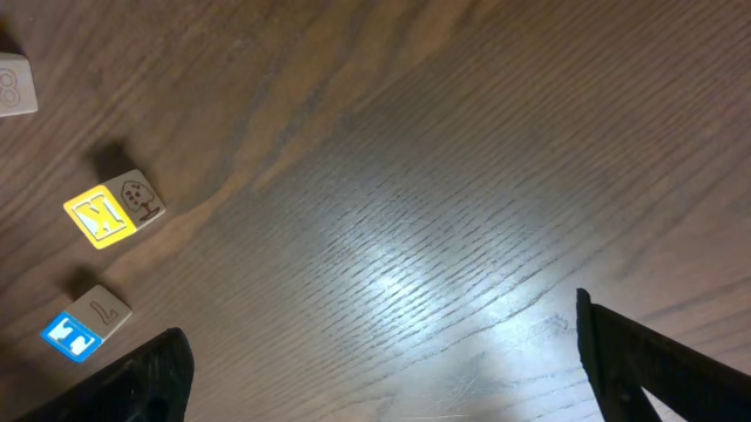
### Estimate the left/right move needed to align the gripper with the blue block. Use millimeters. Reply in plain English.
For the fingers to line up with the blue block, the hand should shift 192mm left.

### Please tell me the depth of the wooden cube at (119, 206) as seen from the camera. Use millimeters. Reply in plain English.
The camera is separated from the wooden cube at (119, 206) by 202mm.

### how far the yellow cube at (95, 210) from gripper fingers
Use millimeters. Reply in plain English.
From the fingertips, the distance to the yellow cube at (95, 210) comes to 187mm.

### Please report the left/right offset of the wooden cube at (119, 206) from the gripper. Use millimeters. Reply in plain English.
The left/right displacement of the wooden cube at (119, 206) relative to the tool tip is 136mm left.

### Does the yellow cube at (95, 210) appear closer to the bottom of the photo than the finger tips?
No.

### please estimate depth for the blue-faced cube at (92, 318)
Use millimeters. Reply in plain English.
The blue-faced cube at (92, 318) appears at a camera distance of 240mm.

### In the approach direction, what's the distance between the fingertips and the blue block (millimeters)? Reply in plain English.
Moving straight along its axis, the tool tip reaches the level of the blue block after 109mm.

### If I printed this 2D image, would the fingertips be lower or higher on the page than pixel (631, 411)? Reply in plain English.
In the 2D image, the fingertips appear higher than pixel (631, 411).

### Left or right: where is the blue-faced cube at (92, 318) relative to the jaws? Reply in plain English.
Relative to the end effector, the blue-faced cube at (92, 318) falls on the left.

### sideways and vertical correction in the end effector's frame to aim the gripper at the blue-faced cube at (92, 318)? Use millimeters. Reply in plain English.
The alignment correction needed for the blue-faced cube at (92, 318) in the gripper's frame is 179mm left and 92mm down.

